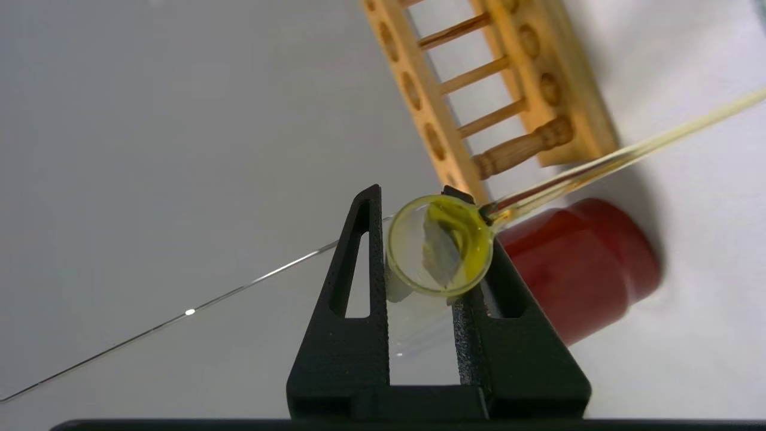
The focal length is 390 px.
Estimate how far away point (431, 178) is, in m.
0.421
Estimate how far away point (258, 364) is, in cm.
41.6
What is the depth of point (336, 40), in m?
0.402
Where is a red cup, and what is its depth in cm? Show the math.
Position in the image: (578, 249)
Edge pixels: (554, 209), (620, 317)
Size in the image = √((620 − 554)² + (317 − 209)²) = 127 px
True size ≈ 7.2 cm
Distance = focal length × true size ÷ size in the image = 390 × 7.2 ÷ 127 = 22.1 cm
